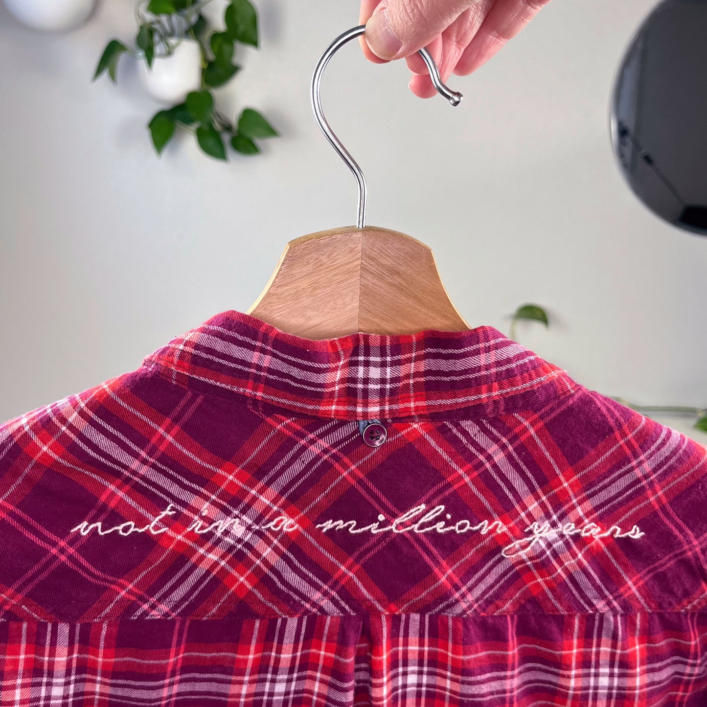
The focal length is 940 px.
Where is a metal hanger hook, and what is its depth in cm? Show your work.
Location: (330, 132)
Edges: (357, 227), (364, 25)
Size in the image = sqrt((364 - 357)^2 + (227 - 25)^2) = 202 px
Actual size: about 7.2 cm
Depth = focal length * actual size / size in the image = 940 * 7.2 / 202 = 33.5 cm
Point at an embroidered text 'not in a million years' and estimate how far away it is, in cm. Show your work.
Location: (397, 524)
Edges: (79, 524), (643, 533)
Size in the image = sqrt((643 - 79)^2 + (533 - 524)^2) = 564 px
Actual size: about 19.6 cm
Depth = focal length * actual size / size in the image = 940 * 19.6 / 564 = 32.7 cm
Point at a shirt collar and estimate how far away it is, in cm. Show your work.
Location: (359, 370)
Edges: (147, 360), (575, 384)
Size in the image = sqrt((575 - 147)^2 + (384 - 360)^2) = 429 px
Actual size: about 14.6 cm
Depth = focal length * actual size / size in the image = 940 * 14.6 / 429 = 32.0 cm
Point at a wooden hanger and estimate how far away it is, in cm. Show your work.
Location: (357, 264)
Edges: (351, 332), (363, 25)
Size in the image = sqrt((363 - 351)^2 + (332 - 25)^2) = 307 px
Actual size: about 10.9 cm
Depth = focal length * actual size / size in the image = 940 * 10.9 / 307 = 33.4 cm
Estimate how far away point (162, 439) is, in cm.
31.4
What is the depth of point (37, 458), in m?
0.306
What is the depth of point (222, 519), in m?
0.320
